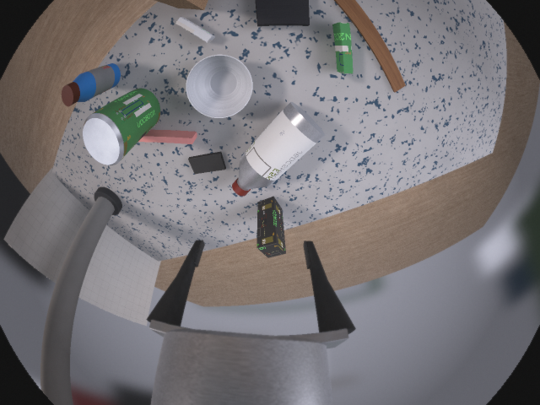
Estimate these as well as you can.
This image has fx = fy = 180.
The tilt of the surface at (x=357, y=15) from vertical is 90 deg.
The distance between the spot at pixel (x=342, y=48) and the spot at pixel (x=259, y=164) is 7.5 inches.
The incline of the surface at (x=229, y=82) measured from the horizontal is 0 deg.
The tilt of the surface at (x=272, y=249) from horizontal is 1 deg.
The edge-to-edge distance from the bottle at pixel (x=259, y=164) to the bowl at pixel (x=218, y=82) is 1.7 inches.
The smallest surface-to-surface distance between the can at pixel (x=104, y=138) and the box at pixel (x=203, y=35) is 4.2 inches.
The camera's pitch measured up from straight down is 46 deg.
